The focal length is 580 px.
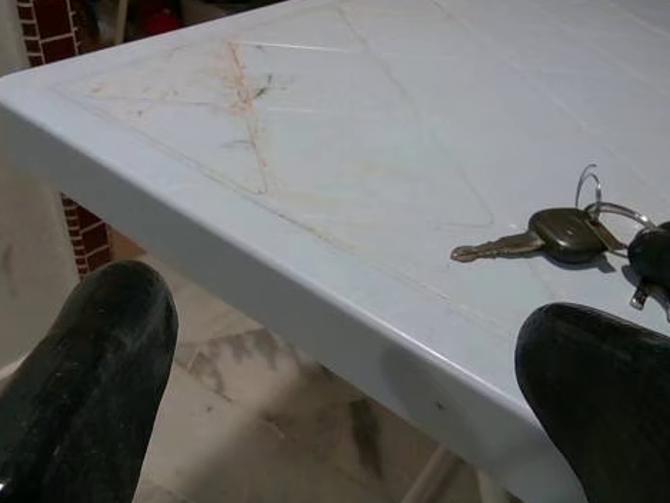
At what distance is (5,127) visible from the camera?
324mm

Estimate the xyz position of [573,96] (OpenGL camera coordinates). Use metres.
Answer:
(0.172, 0.112, -0.428)

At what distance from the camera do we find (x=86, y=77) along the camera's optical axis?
1.136 ft

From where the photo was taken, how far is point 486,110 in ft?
1.264

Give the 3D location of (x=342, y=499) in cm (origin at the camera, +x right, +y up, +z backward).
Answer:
(1.0, -37.7, -86.1)

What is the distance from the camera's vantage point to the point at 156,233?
276 mm

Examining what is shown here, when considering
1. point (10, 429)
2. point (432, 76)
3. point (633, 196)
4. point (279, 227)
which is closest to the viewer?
point (10, 429)

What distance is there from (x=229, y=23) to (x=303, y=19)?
0.217ft

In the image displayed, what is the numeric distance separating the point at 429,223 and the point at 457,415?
3.81 inches

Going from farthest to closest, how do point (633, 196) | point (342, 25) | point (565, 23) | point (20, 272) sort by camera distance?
point (20, 272) > point (565, 23) > point (342, 25) > point (633, 196)

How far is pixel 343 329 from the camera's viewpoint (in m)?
0.227

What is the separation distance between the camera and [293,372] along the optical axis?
1021 mm

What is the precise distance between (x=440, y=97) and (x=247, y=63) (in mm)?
131

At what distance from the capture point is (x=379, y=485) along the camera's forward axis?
34.72 inches

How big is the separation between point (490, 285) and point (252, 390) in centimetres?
79.9

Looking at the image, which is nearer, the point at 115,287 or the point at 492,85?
the point at 115,287

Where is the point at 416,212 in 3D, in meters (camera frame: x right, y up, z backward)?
(0.038, 0.019, -0.279)

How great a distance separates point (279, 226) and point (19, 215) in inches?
27.45

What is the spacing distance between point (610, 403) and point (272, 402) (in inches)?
36.67

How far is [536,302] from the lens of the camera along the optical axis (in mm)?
238

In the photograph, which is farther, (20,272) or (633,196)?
(20,272)

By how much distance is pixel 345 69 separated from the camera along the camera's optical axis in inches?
16.04

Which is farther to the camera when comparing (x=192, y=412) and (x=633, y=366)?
(x=192, y=412)
